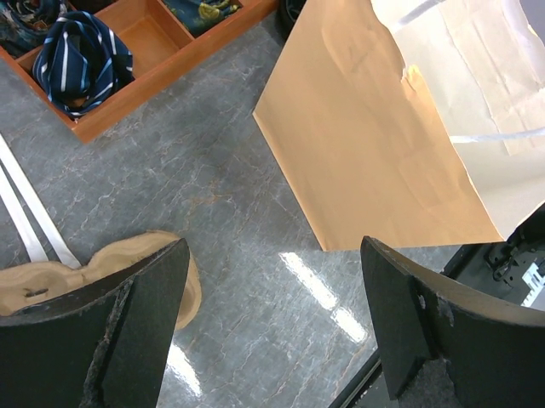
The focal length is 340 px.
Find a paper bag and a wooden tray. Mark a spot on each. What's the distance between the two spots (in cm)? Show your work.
Paper bag: pixel (349, 118), depth ≈ 26.9 cm
Wooden tray: pixel (152, 38), depth ≈ 42.5 cm
Offset in the image plane ≈ 26.3 cm
Depth offset = 42.5 − 26.9 = 15.6 cm
Distance = √(offset in the image plane² + depth offset²) = √(26.3² + 15.6²) = 30.6 cm
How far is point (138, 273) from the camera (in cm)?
10.0
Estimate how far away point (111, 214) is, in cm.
38.5
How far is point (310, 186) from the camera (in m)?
0.400
